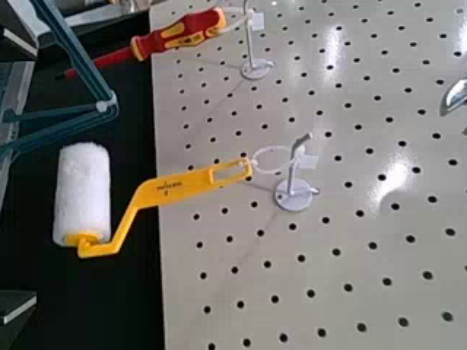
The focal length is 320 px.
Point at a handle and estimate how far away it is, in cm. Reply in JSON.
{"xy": [199, 25], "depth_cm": 31.5}
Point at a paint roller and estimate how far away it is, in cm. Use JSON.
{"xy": [80, 231], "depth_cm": 23.0}
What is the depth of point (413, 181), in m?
0.272
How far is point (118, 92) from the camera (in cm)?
46.2
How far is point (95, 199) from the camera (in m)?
0.242
